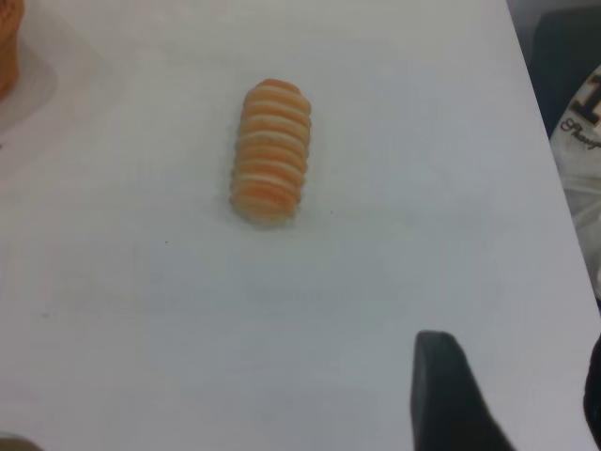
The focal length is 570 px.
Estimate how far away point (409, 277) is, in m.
0.48
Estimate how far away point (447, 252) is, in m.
0.49
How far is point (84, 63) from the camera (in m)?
0.57
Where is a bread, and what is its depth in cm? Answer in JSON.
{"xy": [274, 132], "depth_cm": 48.9}
